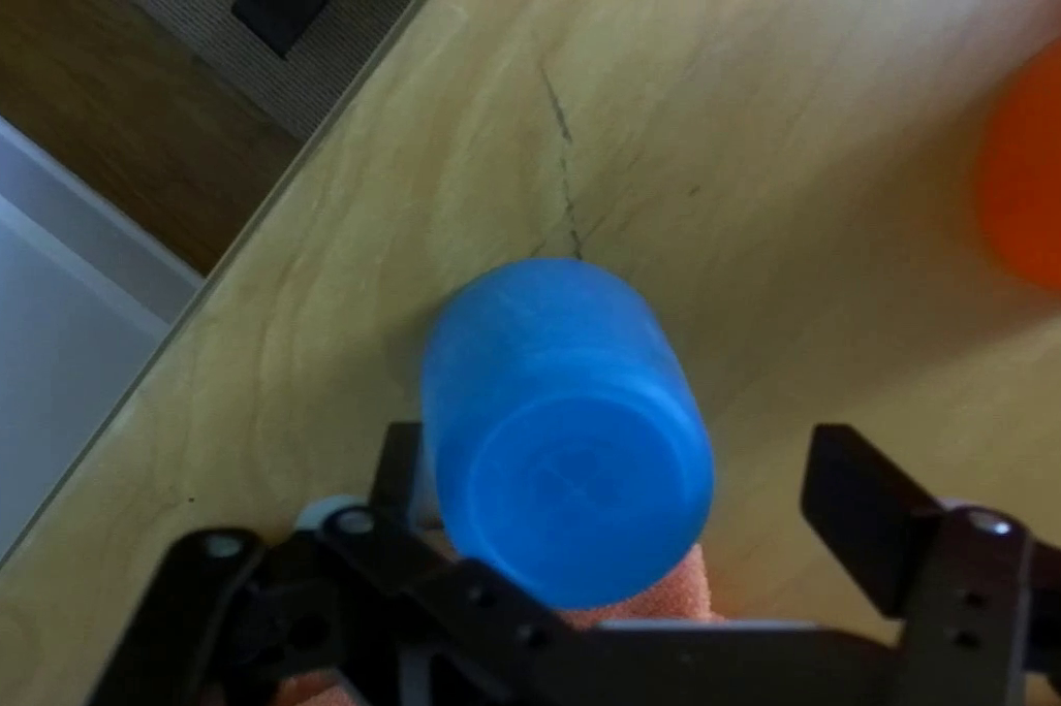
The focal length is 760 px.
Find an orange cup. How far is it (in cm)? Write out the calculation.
Pixel: (1058, 166)
Opposite edges: (1048, 45), (1048, 288)
Apparent span = 288 − 45 = 243 px
Physical span ≈ 6.6 cm
Depth = focal length × physical span ÷ apparent span = 760 × 6.6 ÷ 243 = 20.6 cm
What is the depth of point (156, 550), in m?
0.250
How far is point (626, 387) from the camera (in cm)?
14.6
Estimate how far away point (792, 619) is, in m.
0.256
